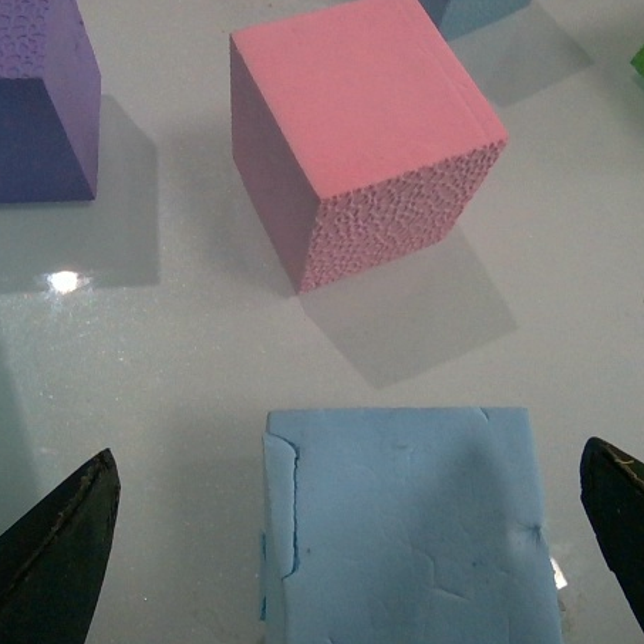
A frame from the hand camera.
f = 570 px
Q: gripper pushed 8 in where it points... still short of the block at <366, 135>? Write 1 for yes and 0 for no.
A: 0
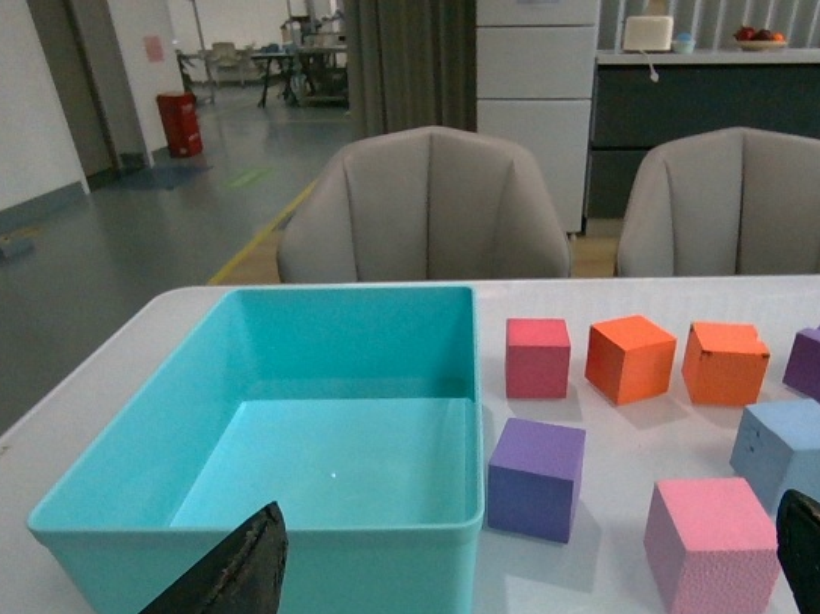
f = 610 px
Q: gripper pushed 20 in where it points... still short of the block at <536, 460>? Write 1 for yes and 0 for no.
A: 0
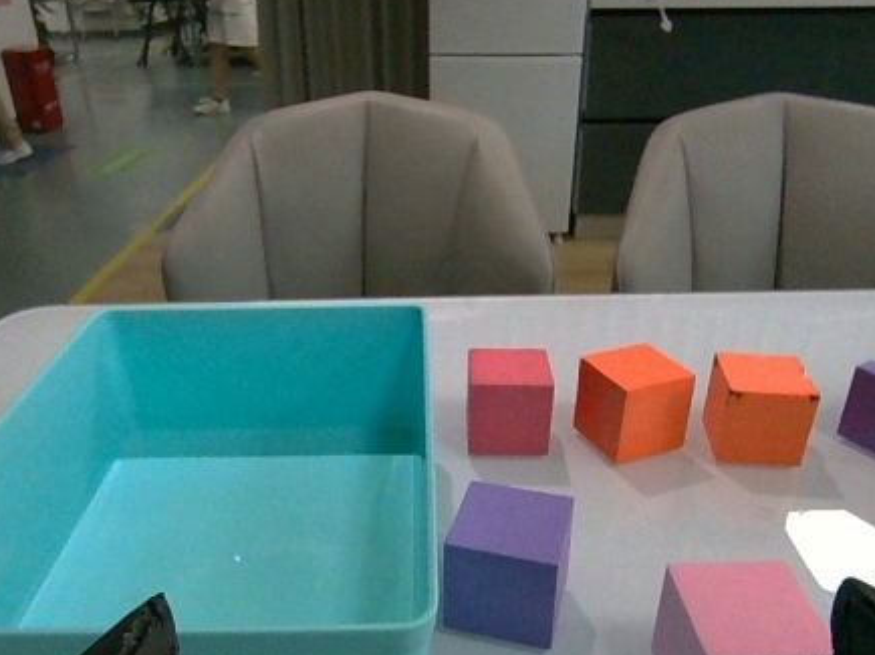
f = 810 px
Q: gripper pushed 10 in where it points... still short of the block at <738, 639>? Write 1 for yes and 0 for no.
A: 0
